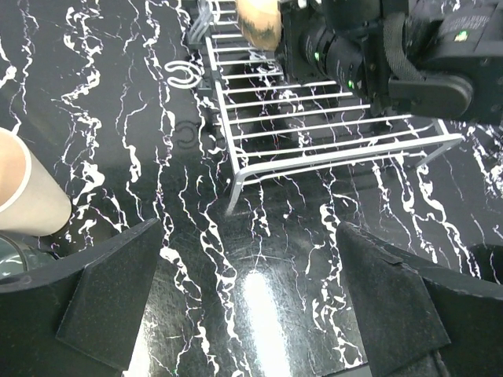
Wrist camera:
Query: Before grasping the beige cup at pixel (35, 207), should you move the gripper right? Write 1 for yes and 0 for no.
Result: 0
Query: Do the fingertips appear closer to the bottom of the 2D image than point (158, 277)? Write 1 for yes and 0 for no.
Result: 0
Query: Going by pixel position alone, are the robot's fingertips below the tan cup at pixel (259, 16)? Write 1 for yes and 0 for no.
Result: 1
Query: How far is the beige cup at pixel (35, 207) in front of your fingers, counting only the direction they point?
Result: ~8.9 cm
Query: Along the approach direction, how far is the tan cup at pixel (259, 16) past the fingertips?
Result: ~33.3 cm
